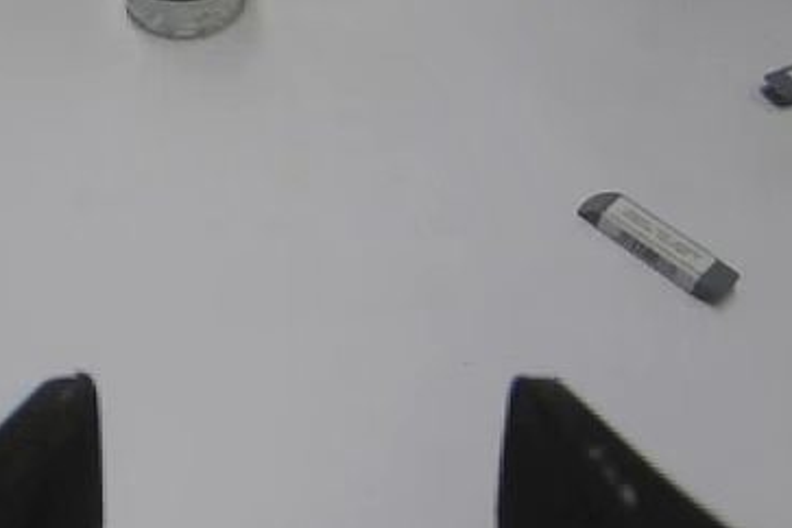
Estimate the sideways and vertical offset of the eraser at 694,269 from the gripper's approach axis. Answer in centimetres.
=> Move 15.8 centimetres to the right and 11.4 centimetres down.
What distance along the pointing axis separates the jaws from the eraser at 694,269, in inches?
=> That'd be 10.9 inches.
